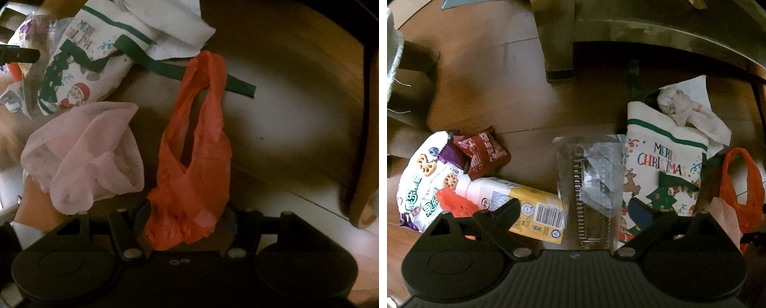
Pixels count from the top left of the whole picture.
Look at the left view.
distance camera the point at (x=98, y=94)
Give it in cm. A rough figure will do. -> 17
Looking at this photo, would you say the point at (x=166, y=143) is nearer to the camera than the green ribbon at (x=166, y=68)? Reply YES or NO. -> YES.
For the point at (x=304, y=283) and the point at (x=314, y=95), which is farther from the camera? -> point at (x=314, y=95)
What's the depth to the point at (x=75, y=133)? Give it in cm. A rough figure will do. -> 14
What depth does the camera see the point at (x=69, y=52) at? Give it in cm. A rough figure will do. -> 16
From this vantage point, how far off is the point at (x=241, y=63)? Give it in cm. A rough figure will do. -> 16
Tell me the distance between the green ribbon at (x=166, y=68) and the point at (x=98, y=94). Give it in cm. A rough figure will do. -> 8
